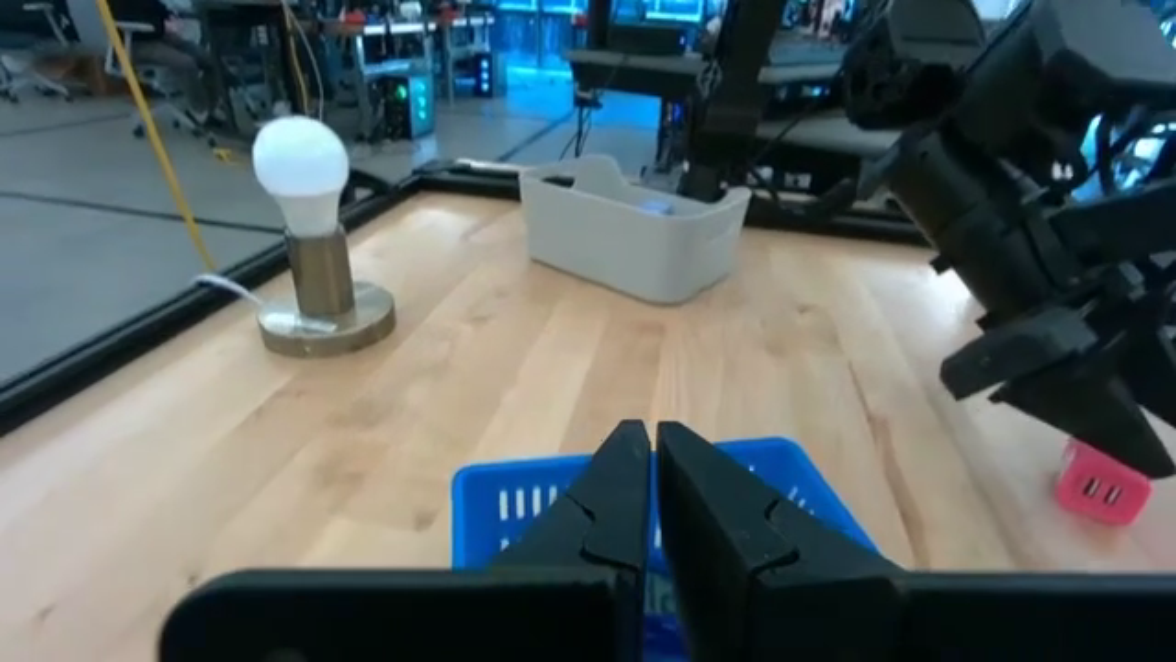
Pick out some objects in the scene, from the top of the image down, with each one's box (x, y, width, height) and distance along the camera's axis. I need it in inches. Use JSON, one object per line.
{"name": "office chair", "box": [105, 22, 110, 123], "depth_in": 173.1}
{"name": "black computer tower", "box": [472, 51, 35, 46], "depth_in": 191.6}
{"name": "black computer tower", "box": [384, 74, 51, 66], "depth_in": 173.2}
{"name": "light bulb lamp", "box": [252, 116, 143, 241], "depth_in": 15.2}
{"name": "gray plastic bin", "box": [520, 154, 232, 149], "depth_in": 21.1}
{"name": "blue plastic basket", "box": [452, 438, 423, 222], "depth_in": 9.6}

